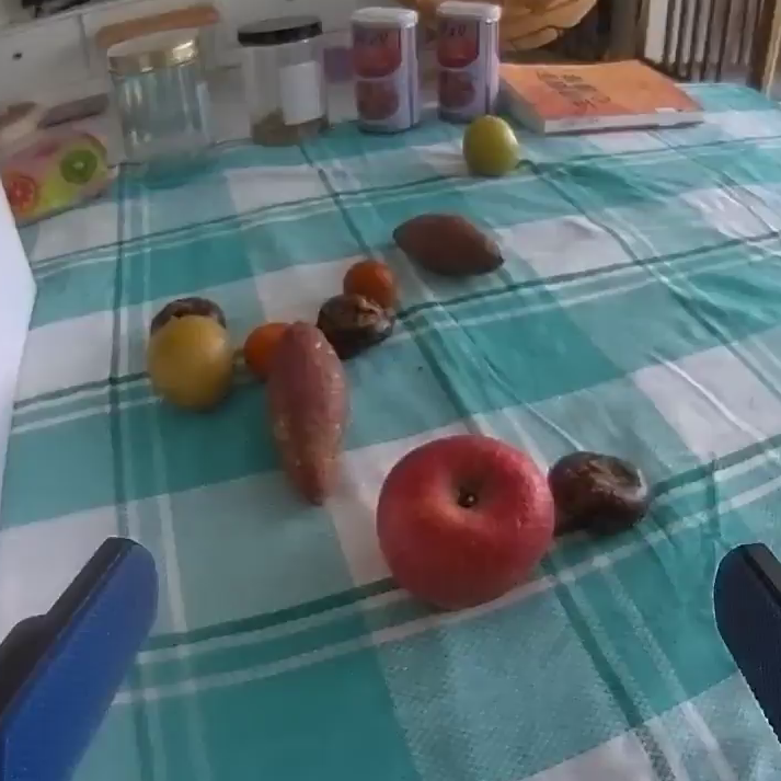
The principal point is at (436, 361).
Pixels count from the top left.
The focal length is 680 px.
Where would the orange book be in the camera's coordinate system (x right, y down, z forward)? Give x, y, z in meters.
(0.173, -0.272, 0.671)
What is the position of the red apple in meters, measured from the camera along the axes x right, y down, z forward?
(0.012, 0.059, 0.235)
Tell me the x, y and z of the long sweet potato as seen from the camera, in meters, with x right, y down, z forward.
(-0.057, 0.032, 0.307)
